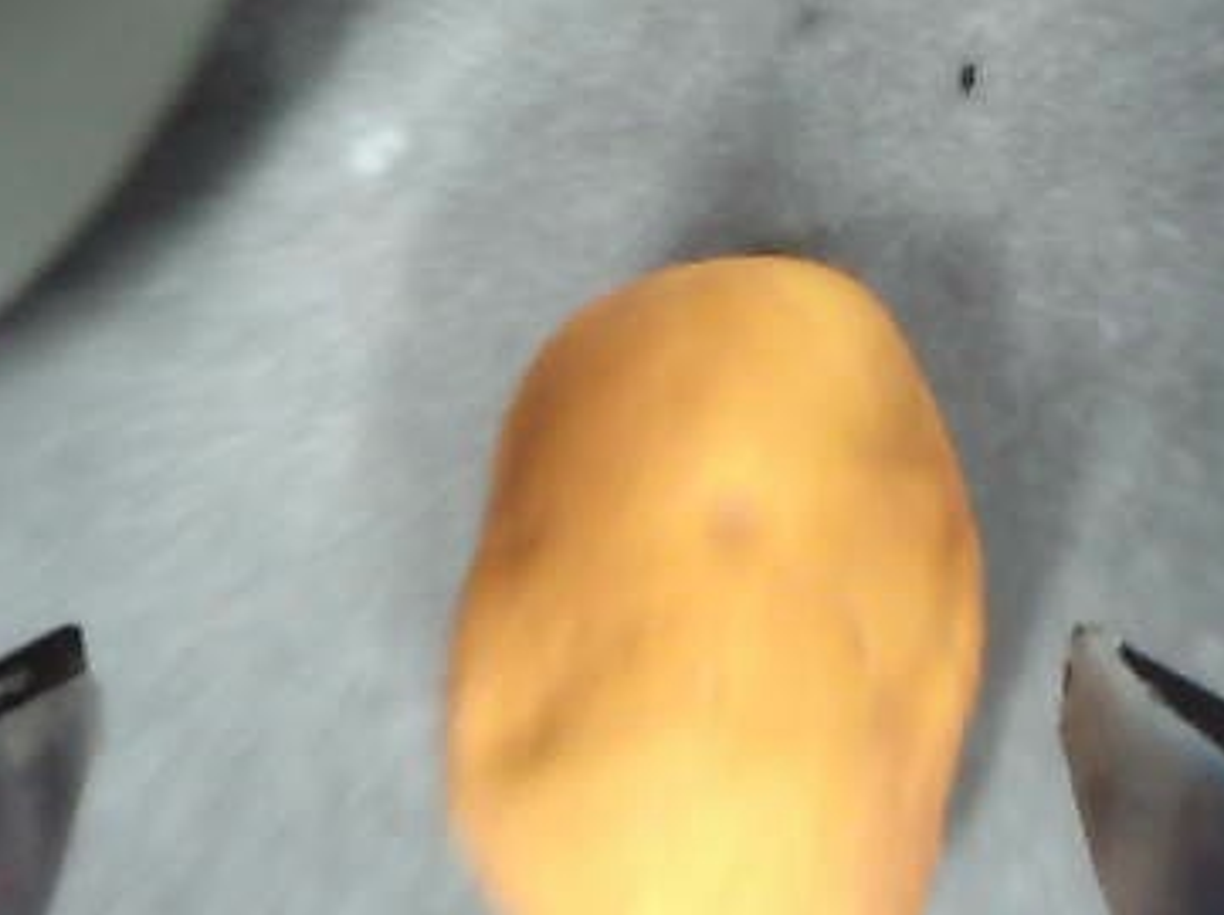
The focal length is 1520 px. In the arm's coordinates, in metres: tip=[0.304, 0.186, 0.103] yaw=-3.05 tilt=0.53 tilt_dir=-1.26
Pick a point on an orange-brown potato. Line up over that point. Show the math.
Orange-brown potato: pixel (727, 598)
Going straight down, the gripper lands at: (599, 659)
Offset right in the image ≈ 0.013 m
Offset up in the image ≈ 0.006 m
Image right, in the arm's axes = (cos(yaw), sin(yaw)) = (cos(-3.05), sin(-3.05)) = (-0.996, -0.091)
Image up, in the arm's axes = (-sin(yaw), cos(yaw)) = (0.091, -0.996)
Move = offset right * image right + offset up * image up = 0.013 * (-0.996, -0.091) + 0.006 * (0.091, -0.996) = (-0.012, -0.007) m
Goal = tip + move = (0.304, 0.186) + (-0.012, -0.007) = (0.292, 0.179) m
Distance to move = sqrt((-0.012)^2 + (-0.007)^2) = 0.014 m
Lined up to begin with (within 0.02 m)? 0.014 < 0.02, so yes
